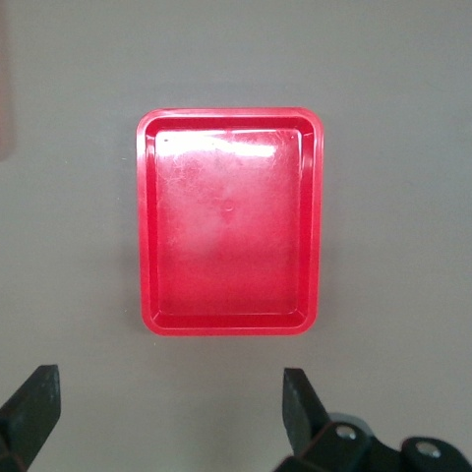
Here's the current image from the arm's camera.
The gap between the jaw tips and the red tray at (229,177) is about 0.436 m.
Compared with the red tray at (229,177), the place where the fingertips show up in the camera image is lower.
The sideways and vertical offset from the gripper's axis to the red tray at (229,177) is 0.059 m right and 0.102 m up.
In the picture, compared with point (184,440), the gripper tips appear higher.
